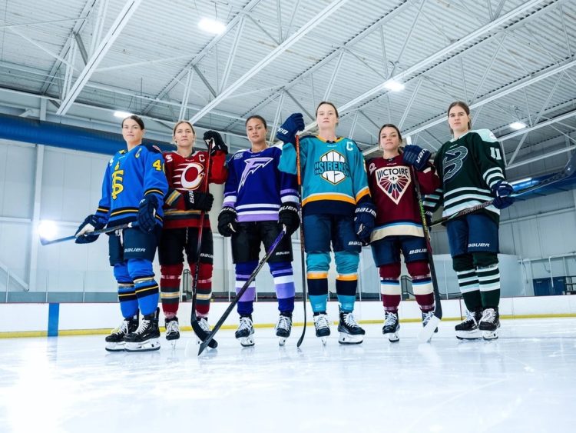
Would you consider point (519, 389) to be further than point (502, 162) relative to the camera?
No

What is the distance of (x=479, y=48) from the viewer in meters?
8.40

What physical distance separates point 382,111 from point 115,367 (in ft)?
32.9

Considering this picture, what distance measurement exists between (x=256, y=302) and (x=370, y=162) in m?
4.23

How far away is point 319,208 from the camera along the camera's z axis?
250 centimetres

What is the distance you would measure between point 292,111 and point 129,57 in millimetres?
3780

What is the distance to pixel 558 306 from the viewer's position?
8906 millimetres

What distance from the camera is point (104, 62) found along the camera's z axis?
346 inches

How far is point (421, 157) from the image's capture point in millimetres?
2590

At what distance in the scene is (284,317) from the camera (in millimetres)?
2510

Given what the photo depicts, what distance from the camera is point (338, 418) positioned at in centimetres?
85

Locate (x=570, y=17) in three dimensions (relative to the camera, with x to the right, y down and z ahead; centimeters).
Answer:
(446, -314, 771)

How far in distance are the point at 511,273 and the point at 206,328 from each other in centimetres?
886

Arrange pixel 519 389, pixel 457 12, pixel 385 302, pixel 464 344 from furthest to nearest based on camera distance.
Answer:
pixel 457 12, pixel 385 302, pixel 464 344, pixel 519 389

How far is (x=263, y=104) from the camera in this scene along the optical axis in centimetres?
1070

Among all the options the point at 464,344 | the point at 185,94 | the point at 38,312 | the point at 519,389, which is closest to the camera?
the point at 519,389

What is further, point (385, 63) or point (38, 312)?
point (385, 63)

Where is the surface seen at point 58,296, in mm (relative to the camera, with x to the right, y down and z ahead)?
(-3316, 1155, 7062)

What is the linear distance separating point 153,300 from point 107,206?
28.8 inches

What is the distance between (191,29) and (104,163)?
519cm

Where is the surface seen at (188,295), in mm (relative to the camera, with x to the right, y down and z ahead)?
(-1471, 1170, 7223)

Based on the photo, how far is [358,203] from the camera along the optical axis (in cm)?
258

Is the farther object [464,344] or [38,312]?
[38,312]
